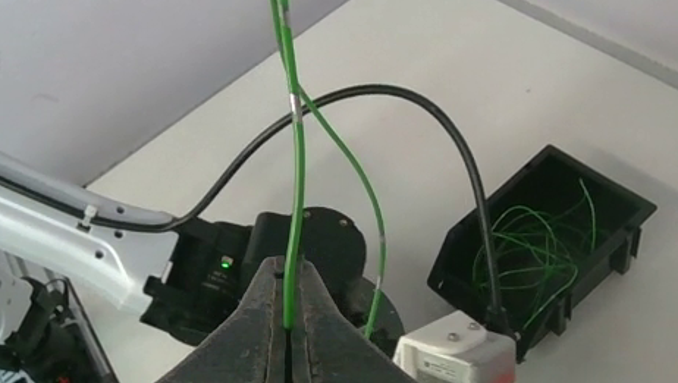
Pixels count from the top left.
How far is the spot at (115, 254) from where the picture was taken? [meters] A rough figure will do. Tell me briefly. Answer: The distance from the camera to the spot at (115, 254) is 0.39 m.
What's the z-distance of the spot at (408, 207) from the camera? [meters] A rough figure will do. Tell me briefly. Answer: The spot at (408, 207) lies at roughly 0.74 m from the camera.
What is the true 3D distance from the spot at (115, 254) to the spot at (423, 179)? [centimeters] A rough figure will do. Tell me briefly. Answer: The real-world distance between the spot at (115, 254) and the spot at (423, 179) is approximately 45 cm.
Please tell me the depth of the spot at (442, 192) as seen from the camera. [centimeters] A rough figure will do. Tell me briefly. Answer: The camera sees the spot at (442, 192) at a depth of 74 cm.
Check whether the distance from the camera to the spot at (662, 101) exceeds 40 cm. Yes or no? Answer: yes
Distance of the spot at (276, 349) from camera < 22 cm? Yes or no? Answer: yes
